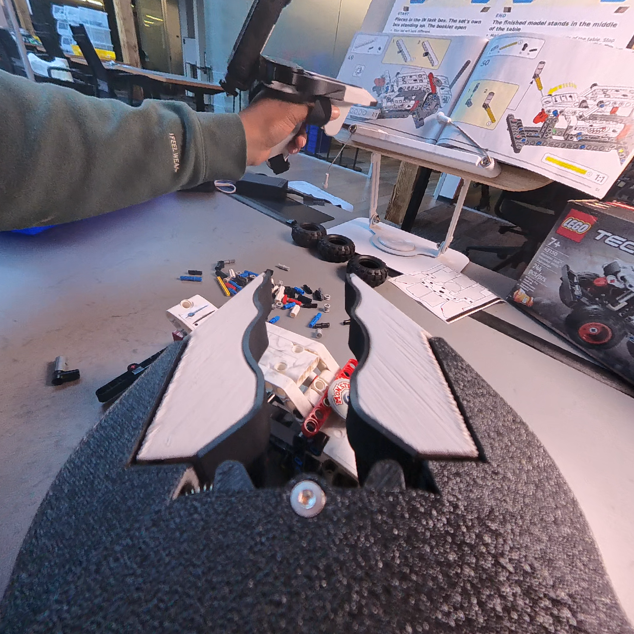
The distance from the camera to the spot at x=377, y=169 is 0.48 m.
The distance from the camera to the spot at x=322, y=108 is 0.37 m.
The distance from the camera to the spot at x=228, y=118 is 0.34 m.
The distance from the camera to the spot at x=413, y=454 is 0.06 m.
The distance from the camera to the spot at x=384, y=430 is 0.07 m.
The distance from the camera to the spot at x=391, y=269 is 0.46 m.
